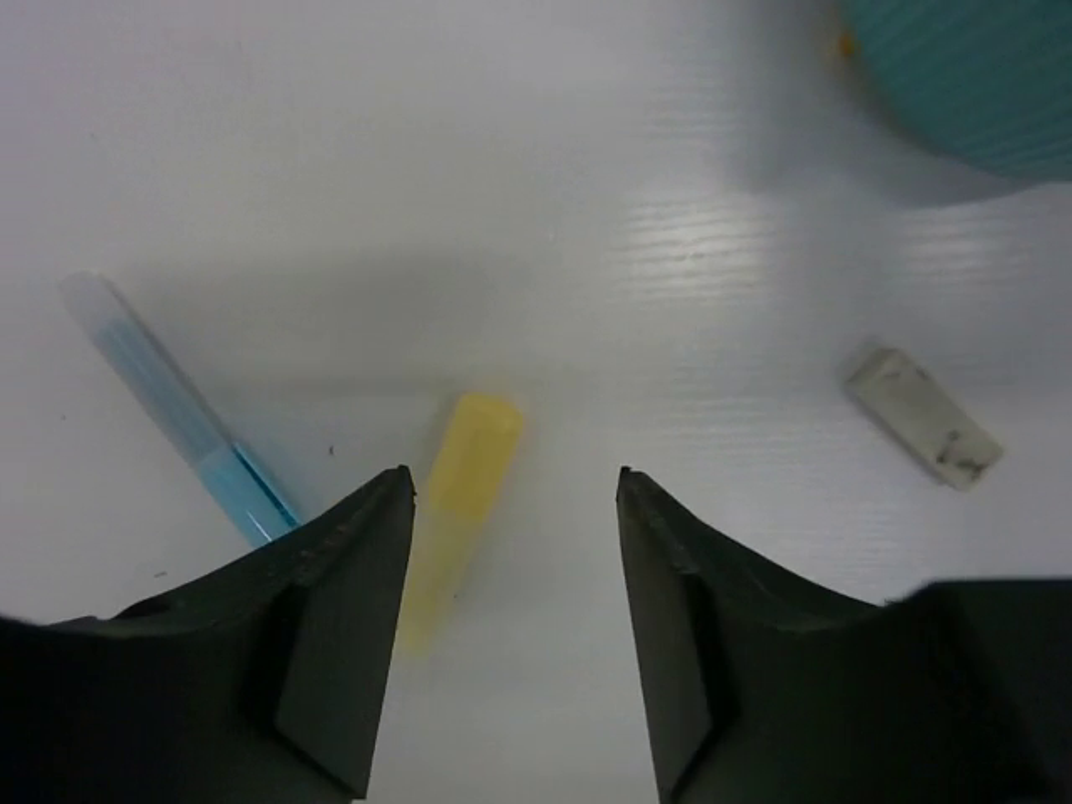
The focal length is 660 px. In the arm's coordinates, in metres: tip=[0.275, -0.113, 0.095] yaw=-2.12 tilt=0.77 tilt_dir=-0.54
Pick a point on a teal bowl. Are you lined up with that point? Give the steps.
Teal bowl: at (974, 74)
Spot straight below the gripper: (522, 433)
Error right in the image: about 0.109 m
Error up in the image: about 0.094 m
Image right, in the arm's axes = (cos(yaw), sin(yaw)) = (cos(-2.12), sin(-2.12)) = (-0.522, -0.853)
Image up, in the arm's axes = (-sin(yaw), cos(yaw)) = (0.853, -0.522)
Move = error right * image right + error up * image up = 0.109 * (-0.522, -0.853) + 0.094 * (0.853, -0.522) = (0.023, -0.142) m
Goal = tip + move = (0.275, -0.113) + (0.023, -0.142) = (0.298, -0.255) m
Distance to move = sqrt(0.023^2 + (-0.142)^2) = 0.144 m
Lined up (within 0.02 m)? 0.144 >= 0.02, so no
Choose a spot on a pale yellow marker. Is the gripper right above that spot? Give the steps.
Pale yellow marker: at (456, 503)
Spot straight below the gripper: (522, 433)
Error right in the image: about -0.023 m
Error up in the image: about -0.024 m
Image right, in the arm's axes = (cos(yaw), sin(yaw)) = (cos(-2.12), sin(-2.12)) = (-0.522, -0.853)
Image up, in the arm's axes = (-sin(yaw), cos(yaw)) = (0.853, -0.522)
Move = error right * image right + error up * image up = -0.023 * (-0.522, -0.853) + (-0.024) * (0.853, -0.522) = (-0.008, 0.032) m
Goal = tip + move = (0.275, -0.113) + (-0.008, 0.032) = (0.267, -0.081) m
Distance to move = sqrt((-0.008)^2 + 0.032^2) = 0.033 m
Lined up (within 0.02 m)? 0.033 >= 0.02, so no
